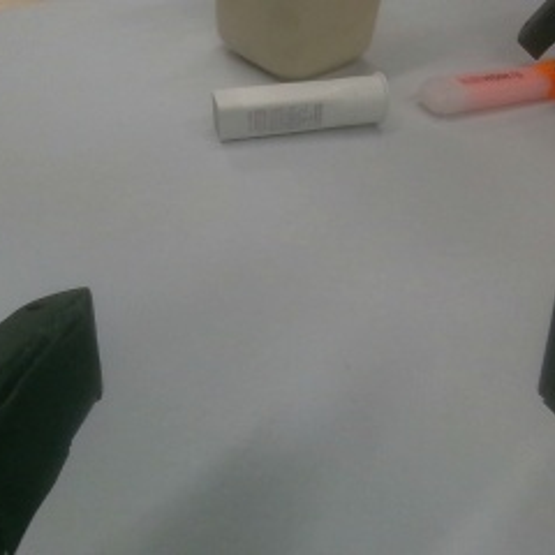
depth reading for the white tube at (315, 105): 9.8 inches.
the white tube at (315, 105) major axis length: 3.4 inches.
grip width for the white tube at (315, 105): 0.9 inches.
distance camera to the beige cup at (299, 38): 10.8 inches.
